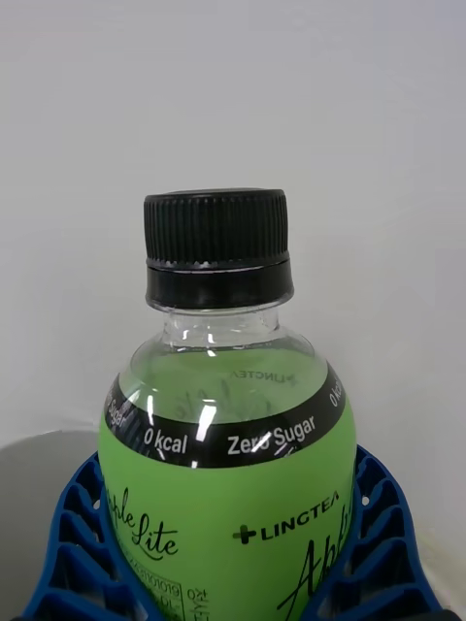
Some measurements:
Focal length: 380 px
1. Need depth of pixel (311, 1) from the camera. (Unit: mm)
205 mm
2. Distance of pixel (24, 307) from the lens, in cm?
34.7 cm
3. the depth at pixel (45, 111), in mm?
258 mm
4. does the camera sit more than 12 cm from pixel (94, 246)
yes
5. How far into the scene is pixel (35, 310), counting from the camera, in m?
0.343 m
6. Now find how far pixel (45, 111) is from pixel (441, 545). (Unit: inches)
16.1 in
